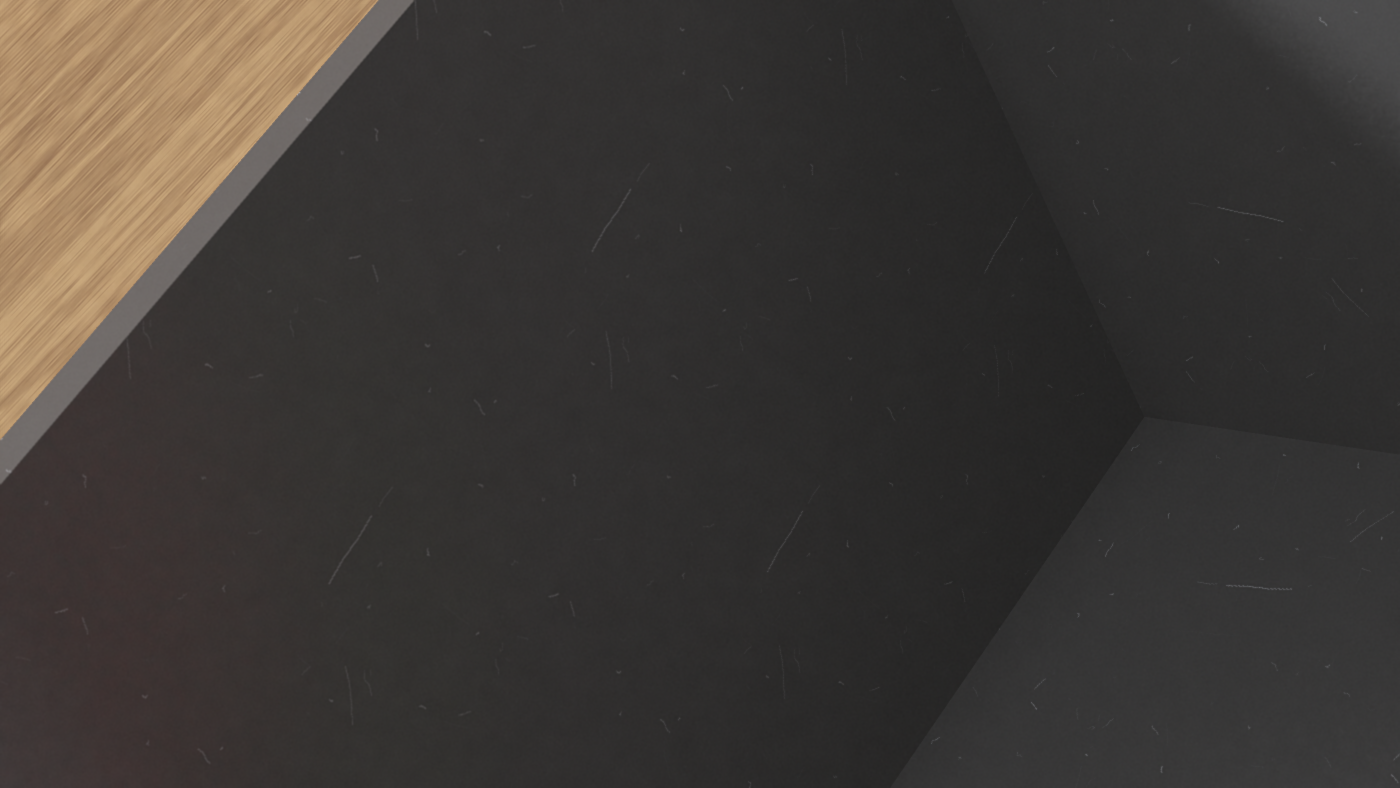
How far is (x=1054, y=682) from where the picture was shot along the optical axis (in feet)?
3.048

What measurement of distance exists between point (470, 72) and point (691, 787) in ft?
0.508

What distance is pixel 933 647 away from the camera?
931mm

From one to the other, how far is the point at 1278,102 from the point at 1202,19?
0.022 m

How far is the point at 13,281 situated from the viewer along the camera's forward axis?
1.213 m

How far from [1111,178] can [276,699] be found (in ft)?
0.749

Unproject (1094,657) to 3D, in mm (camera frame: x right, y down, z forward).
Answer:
(80, 54, 930)

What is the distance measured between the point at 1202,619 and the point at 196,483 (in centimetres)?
24.6

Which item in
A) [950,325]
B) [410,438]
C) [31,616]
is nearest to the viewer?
[31,616]

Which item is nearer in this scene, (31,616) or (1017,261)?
(31,616)

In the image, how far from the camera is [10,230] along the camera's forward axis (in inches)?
47.62

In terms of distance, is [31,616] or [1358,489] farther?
[1358,489]

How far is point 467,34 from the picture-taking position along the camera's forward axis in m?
0.805

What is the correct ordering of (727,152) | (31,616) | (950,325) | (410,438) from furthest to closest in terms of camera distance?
(950,325)
(727,152)
(410,438)
(31,616)

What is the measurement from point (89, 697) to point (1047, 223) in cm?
27.0

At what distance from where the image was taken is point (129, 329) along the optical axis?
2.469 feet

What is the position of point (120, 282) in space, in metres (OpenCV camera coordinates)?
(-0.157, -0.030, 1.240)

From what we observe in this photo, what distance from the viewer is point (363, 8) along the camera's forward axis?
1.286 meters

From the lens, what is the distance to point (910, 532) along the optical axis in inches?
36.24

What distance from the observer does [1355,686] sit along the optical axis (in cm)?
89.4

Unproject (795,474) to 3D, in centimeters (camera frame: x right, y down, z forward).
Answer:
(1.9, 1.6, 89.0)

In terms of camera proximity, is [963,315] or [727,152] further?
[963,315]

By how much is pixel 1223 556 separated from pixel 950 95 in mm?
112
